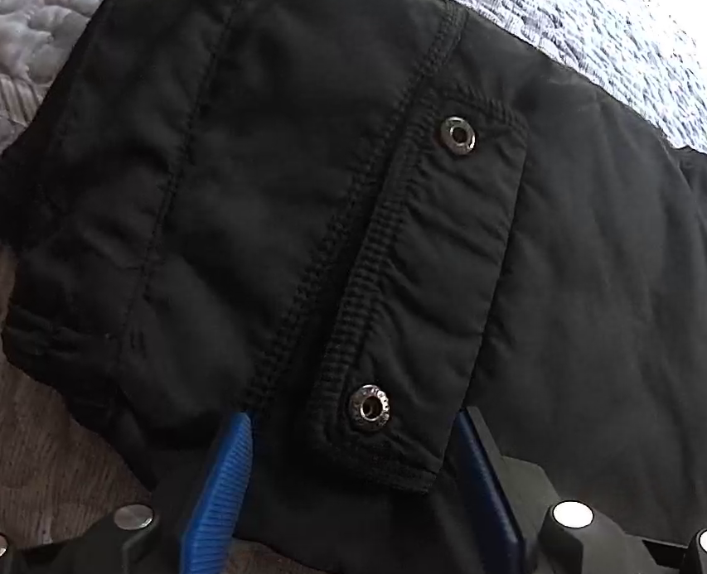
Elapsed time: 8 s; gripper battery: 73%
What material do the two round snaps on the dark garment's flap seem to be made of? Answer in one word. Metal
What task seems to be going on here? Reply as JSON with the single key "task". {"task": "handling a dark garment with a gripper"}
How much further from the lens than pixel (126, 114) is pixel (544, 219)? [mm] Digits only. 40
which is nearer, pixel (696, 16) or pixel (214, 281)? pixel (214, 281)
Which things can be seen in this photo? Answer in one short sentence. A dark garment with a snap flap, a gripper with blue-tipped jaws, and a pale textured cloth are in view.
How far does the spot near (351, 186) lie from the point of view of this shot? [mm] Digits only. 135
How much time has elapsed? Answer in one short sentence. 8 seconds have elapsed.
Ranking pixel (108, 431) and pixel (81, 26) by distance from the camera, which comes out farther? pixel (81, 26)
